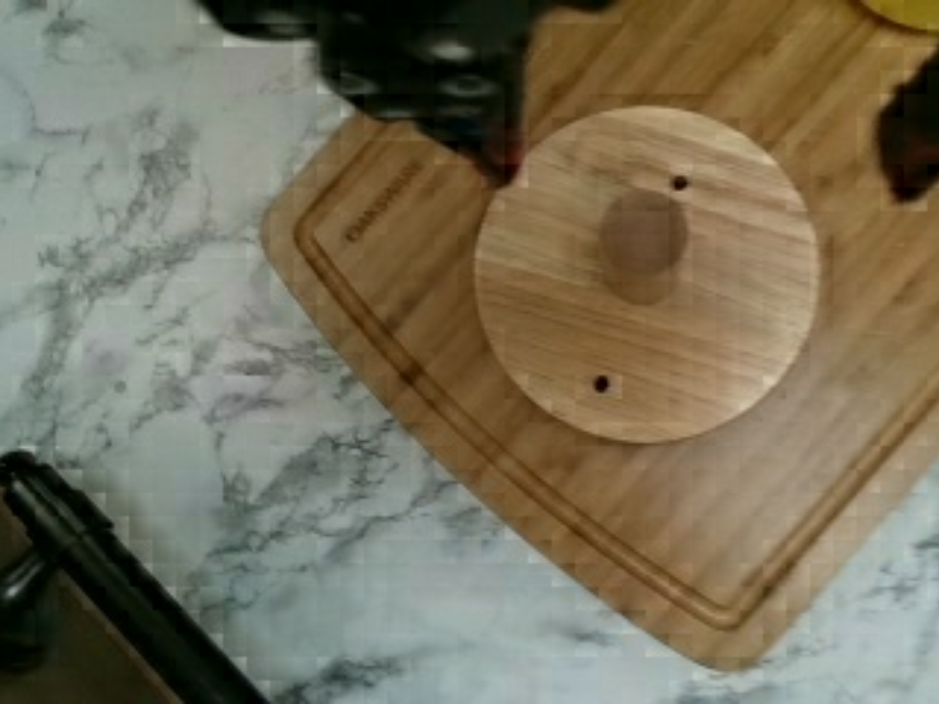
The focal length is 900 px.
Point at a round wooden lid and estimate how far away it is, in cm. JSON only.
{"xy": [647, 271], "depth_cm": 30.9}
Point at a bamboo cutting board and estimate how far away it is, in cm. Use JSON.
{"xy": [705, 526], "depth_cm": 38.4}
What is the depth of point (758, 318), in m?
0.368
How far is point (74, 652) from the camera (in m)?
0.364
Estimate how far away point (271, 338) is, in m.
0.439
